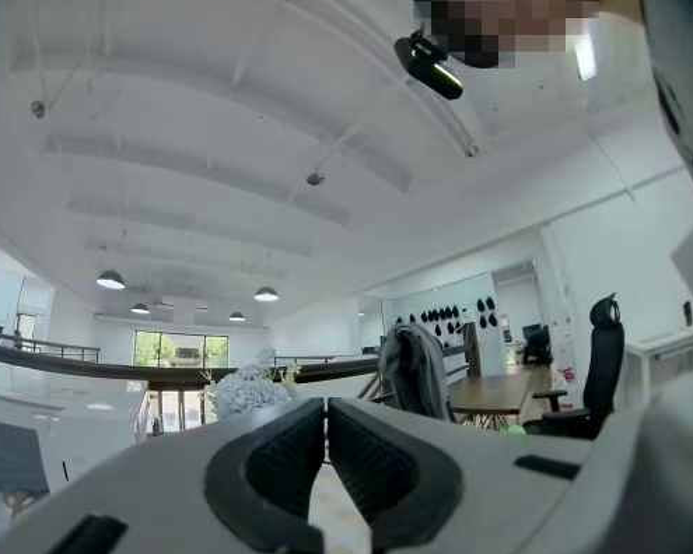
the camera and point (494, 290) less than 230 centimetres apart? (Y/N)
N
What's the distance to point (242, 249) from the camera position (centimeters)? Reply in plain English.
From the lens, point (242, 249) is about 441 centimetres away.
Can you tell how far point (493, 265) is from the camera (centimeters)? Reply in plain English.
Seen from the camera, point (493, 265) lies at a depth of 367 centimetres.
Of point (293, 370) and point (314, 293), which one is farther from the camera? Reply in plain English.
Between point (293, 370) and point (314, 293), the one that lies farther from the camera is point (314, 293).
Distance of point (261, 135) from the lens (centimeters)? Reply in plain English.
The depth of point (261, 135) is 228 centimetres.
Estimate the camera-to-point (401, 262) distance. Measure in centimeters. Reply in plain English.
Point (401, 262) sits 326 centimetres from the camera.
